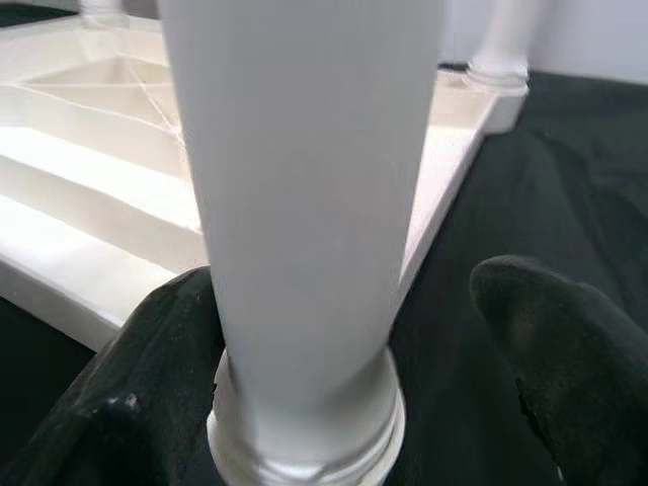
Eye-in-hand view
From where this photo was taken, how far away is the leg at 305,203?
0.055 metres

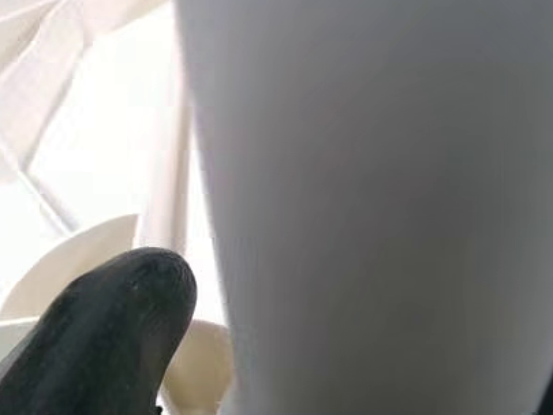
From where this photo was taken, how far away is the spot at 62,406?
0.058 metres

